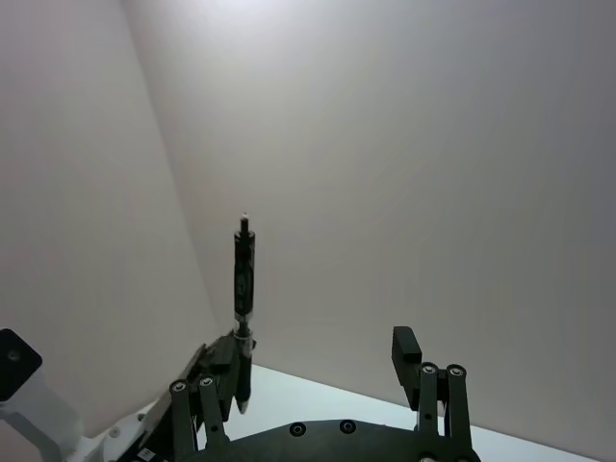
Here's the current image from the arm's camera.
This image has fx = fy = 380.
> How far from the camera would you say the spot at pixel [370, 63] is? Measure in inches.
20.7 inches.
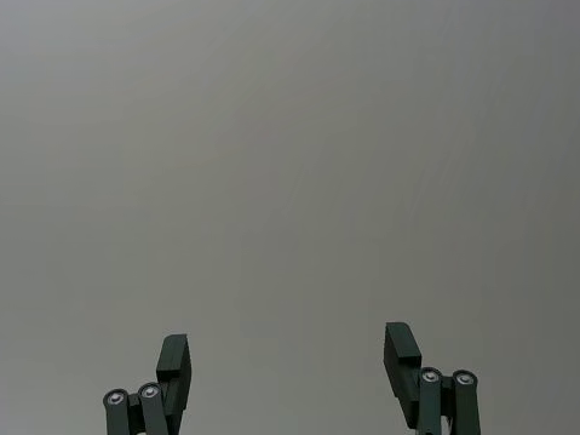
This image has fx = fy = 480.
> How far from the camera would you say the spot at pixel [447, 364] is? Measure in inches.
16.1 inches.
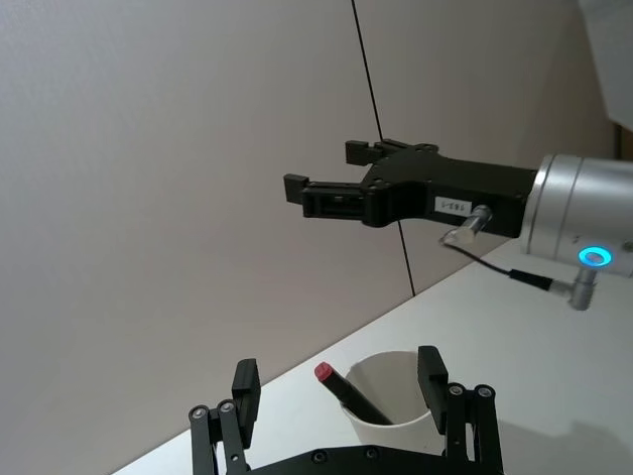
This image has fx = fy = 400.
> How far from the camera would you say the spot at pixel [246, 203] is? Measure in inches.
20.9 inches.
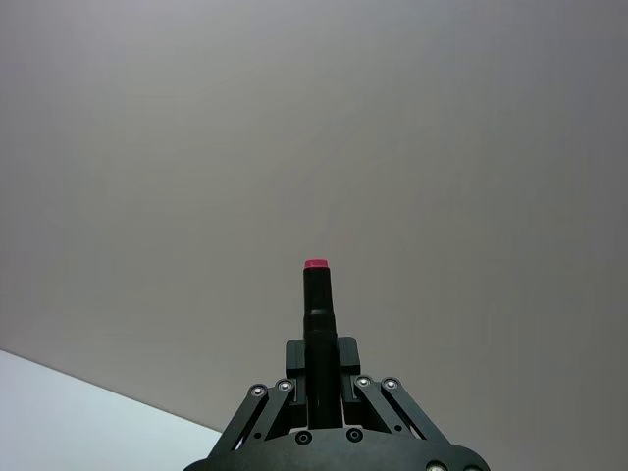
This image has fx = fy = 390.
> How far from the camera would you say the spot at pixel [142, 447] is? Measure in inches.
20.6 inches.
